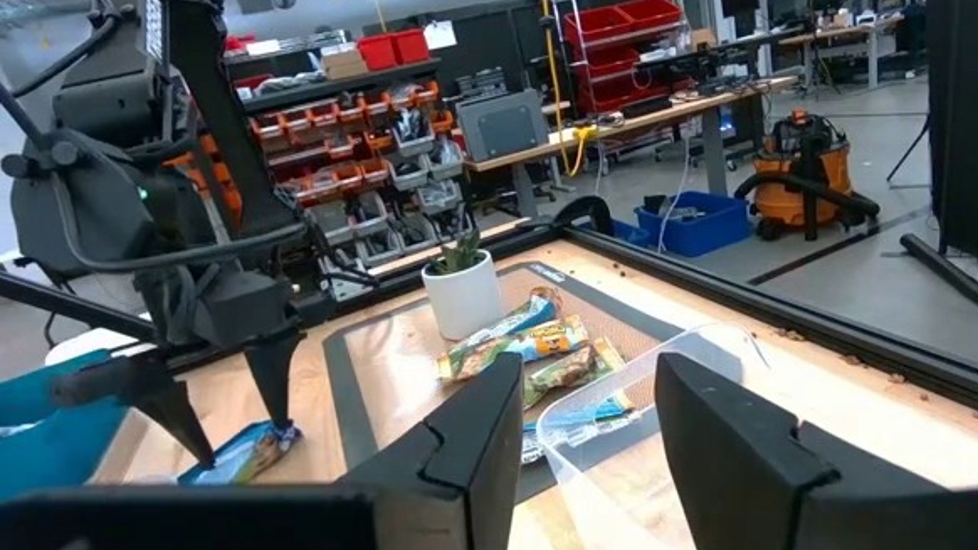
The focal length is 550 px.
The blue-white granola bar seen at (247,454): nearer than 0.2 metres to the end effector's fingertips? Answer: No
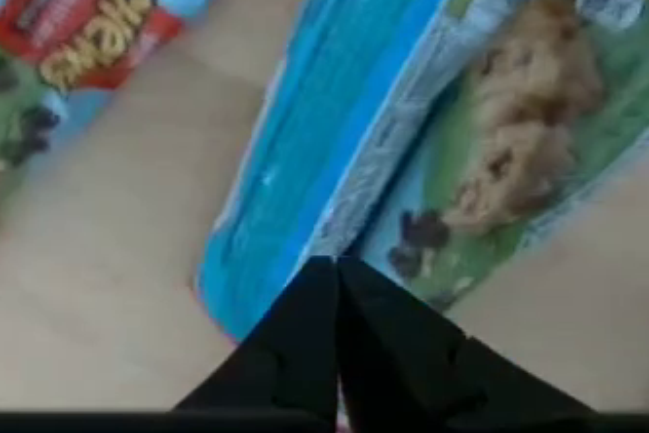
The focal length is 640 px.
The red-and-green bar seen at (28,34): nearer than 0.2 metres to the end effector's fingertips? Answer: Yes
